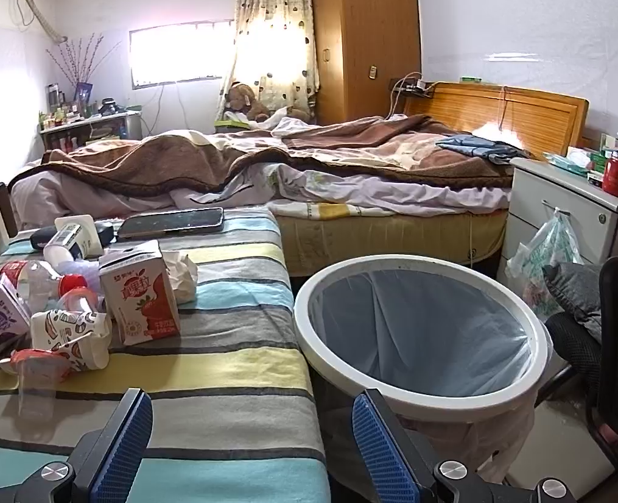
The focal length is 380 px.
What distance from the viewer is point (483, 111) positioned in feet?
5.17

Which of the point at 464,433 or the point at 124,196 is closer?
the point at 464,433

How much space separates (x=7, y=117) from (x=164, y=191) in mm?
1802

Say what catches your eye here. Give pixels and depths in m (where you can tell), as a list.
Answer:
- bed (319,166): 1.109 m
- nightstand (575,214)
- white-rimmed trash bin (423,327): 0.433 m
- black chair (609,346)

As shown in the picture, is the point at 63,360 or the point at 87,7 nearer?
the point at 63,360

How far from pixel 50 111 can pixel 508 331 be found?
315.3 centimetres

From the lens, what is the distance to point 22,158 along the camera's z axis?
195.0cm

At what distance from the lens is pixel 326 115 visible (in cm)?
270.1

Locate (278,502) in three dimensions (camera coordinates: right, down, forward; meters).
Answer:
(-0.011, 0.127, 0.161)

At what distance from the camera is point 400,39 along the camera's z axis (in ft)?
7.12

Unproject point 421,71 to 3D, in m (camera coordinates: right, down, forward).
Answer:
(0.791, -1.218, 2.258)

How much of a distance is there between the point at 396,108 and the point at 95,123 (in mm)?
2104

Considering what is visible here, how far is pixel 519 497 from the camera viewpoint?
0.07 metres

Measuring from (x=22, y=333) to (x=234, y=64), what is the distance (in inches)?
112.96

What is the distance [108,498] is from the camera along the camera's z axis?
6.1 centimetres

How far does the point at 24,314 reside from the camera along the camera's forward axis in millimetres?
254

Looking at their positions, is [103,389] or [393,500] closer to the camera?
[393,500]

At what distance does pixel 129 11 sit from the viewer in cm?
234.8
